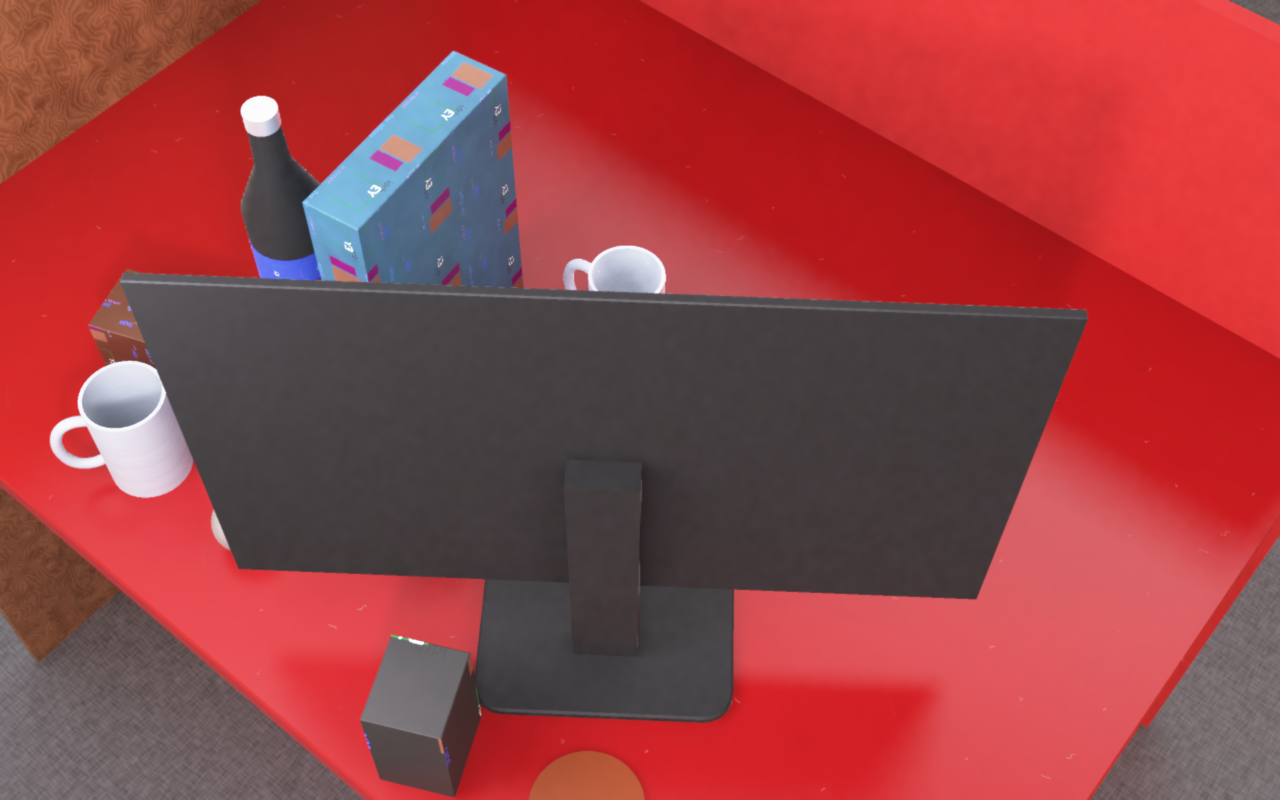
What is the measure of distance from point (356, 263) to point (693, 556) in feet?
1.19

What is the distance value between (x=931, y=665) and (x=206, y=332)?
68.3 centimetres

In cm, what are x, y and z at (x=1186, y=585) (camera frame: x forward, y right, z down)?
(140.5, 48.7, 16.5)

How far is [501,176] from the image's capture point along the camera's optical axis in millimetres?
1427

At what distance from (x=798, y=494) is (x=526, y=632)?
0.32 meters

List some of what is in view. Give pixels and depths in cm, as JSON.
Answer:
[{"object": "mug", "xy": [136, 448], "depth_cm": 138.1}]

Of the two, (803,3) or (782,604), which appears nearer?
(782,604)

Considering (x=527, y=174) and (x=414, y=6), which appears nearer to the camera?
(x=527, y=174)

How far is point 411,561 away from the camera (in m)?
1.28

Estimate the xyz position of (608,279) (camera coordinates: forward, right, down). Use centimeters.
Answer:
(150.9, -3.0, -11.5)

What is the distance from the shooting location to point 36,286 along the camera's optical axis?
158.5 centimetres

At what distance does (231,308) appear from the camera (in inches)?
39.88

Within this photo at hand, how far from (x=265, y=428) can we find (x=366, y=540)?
0.542 ft

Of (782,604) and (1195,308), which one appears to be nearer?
(782,604)

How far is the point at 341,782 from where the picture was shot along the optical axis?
209.5 cm

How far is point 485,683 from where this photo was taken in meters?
1.33

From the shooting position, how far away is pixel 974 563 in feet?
4.09

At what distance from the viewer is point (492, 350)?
3.408 feet
